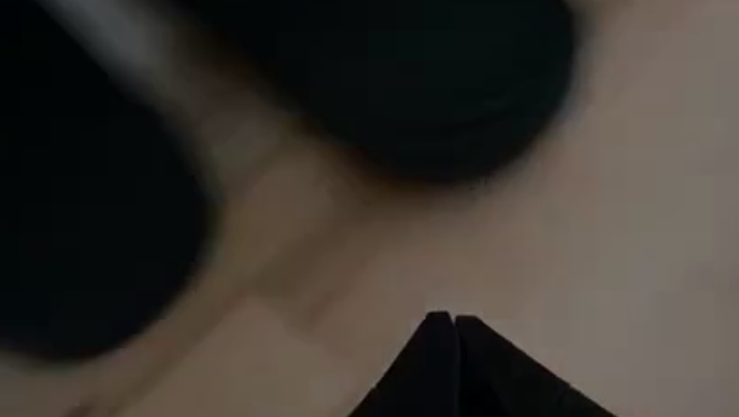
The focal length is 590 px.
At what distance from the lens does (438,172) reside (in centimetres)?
17.0

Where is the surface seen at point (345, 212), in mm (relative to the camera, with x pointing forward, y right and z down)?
(185, -7, 1)

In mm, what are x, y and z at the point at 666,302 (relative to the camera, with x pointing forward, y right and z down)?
(164, 87, 27)

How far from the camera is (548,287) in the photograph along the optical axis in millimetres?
169

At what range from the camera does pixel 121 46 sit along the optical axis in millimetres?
224

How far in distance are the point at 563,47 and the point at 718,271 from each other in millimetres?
83

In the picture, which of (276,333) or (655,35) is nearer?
(276,333)

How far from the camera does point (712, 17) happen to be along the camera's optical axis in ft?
0.72

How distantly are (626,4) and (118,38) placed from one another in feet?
0.63

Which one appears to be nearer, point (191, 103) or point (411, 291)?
point (411, 291)

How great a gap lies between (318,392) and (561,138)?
0.375ft

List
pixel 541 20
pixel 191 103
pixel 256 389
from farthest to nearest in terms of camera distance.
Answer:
pixel 191 103 > pixel 541 20 > pixel 256 389

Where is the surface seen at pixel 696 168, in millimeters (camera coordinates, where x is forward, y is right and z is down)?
(186, 108, -13)

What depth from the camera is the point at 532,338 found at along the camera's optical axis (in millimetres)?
162

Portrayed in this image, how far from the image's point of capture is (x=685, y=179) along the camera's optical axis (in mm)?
185

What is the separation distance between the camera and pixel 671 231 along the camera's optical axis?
0.18 meters

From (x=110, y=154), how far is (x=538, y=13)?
0.448 feet

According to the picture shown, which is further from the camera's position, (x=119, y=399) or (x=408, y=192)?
(x=408, y=192)

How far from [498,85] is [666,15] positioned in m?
0.10

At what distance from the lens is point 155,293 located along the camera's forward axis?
0.553 feet

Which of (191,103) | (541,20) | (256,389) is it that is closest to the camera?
(256,389)

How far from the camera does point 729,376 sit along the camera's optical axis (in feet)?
0.50

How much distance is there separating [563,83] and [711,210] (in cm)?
6.2
